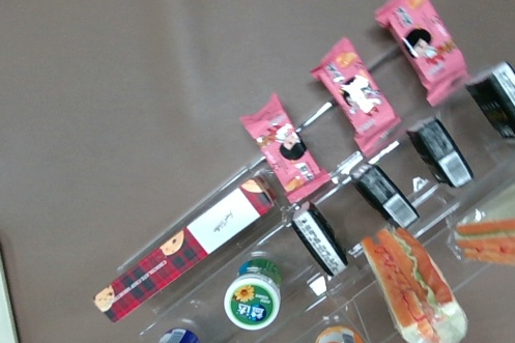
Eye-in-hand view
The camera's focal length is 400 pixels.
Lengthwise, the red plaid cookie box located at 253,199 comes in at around 24.2 centimeters.
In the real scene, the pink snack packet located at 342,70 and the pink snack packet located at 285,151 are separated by 11.4 centimeters, point to point.
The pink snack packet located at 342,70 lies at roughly 46.0 centimeters from the camera.
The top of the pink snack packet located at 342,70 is 6.8 centimeters above the table.
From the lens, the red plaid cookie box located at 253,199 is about 44.1 centimeters away.
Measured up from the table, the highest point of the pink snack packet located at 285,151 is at 6.7 centimeters.
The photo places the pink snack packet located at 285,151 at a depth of 47.6 centimeters.
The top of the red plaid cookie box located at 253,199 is 11.2 centimeters above the table.
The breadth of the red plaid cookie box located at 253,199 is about 4.1 centimeters.
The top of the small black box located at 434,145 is 14.5 centimeters above the table.
